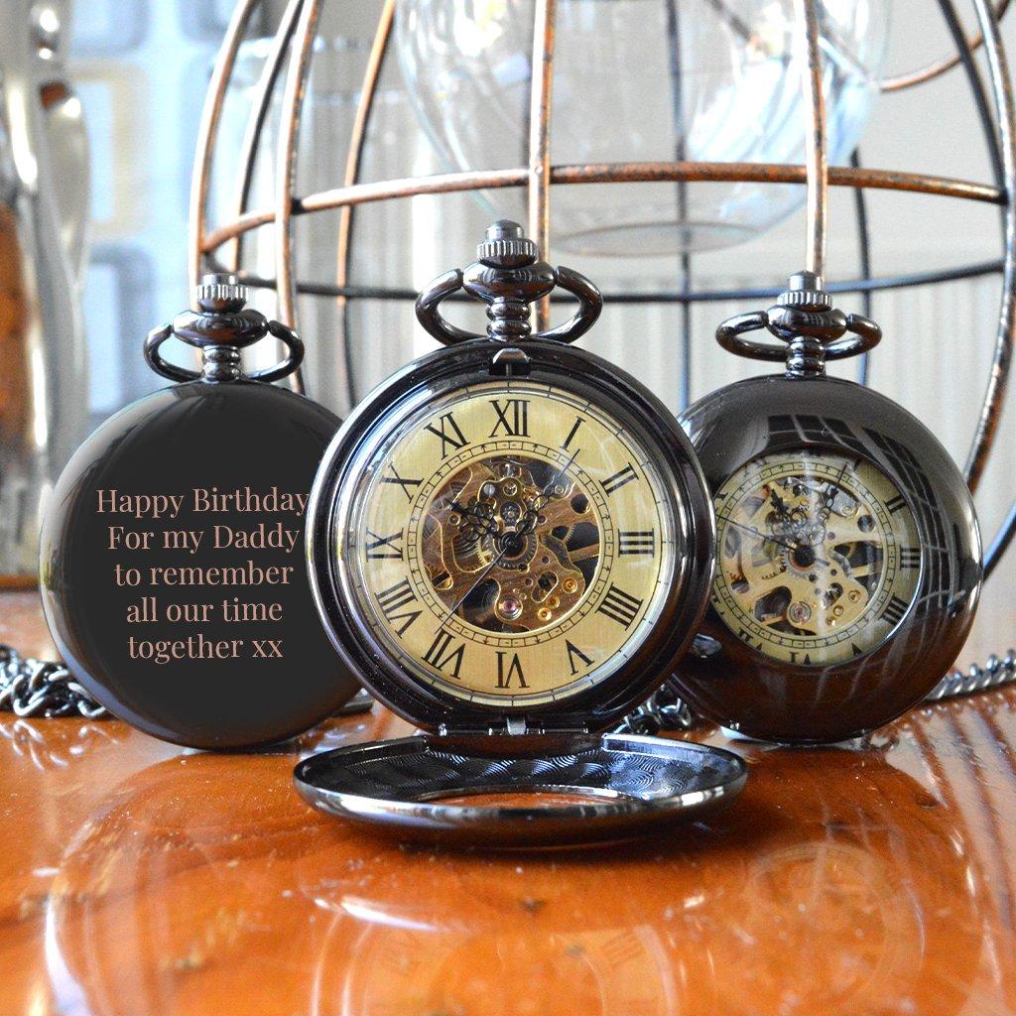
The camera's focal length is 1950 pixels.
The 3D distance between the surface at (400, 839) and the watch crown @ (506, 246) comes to 6.9 centimeters.
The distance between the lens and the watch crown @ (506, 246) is 22.6 centimeters.
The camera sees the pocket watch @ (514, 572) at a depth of 22.8 centimeters.
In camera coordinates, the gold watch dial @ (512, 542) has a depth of 22.7 centimeters.
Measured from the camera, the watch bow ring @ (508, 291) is 23.1 centimeters away.
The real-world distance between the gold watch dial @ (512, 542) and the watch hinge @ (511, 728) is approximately 2.2 centimeters.
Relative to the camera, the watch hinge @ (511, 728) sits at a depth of 22.6 centimeters.
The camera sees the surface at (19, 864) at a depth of 20.7 centimeters.
